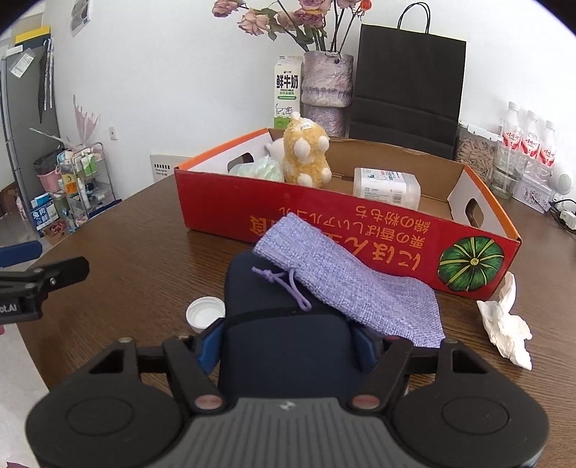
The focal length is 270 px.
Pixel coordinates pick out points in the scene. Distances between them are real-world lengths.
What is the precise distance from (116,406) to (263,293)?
0.10 metres

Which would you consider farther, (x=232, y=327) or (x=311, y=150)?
(x=311, y=150)

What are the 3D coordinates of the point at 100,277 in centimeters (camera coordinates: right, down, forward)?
(-19.0, 1.8, 22.3)

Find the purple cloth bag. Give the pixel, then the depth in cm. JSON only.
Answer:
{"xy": [345, 284], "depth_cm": 15.5}

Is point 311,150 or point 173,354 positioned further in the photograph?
point 311,150

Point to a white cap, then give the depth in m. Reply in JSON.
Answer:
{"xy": [205, 314], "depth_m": 0.185}

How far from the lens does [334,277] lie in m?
0.16

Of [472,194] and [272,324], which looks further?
[472,194]

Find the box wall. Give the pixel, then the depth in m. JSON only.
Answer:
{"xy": [360, 230], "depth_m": 0.209}

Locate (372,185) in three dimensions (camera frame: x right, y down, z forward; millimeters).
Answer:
(100, -89, 301)

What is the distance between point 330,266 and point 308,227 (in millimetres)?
34

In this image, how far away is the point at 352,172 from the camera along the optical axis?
406 mm

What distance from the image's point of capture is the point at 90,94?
110.7cm

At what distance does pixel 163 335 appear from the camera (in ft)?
0.58

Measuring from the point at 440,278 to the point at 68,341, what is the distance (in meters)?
0.32

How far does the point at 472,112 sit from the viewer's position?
0.49m

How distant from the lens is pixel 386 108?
0.52 metres

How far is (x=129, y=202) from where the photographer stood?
14.14 inches

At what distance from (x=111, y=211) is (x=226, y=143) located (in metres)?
0.20

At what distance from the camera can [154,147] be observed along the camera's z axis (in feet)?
3.63

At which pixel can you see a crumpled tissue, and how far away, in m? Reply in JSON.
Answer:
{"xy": [505, 324], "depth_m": 0.153}

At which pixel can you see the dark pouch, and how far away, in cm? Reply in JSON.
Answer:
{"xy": [284, 335], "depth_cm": 11.5}
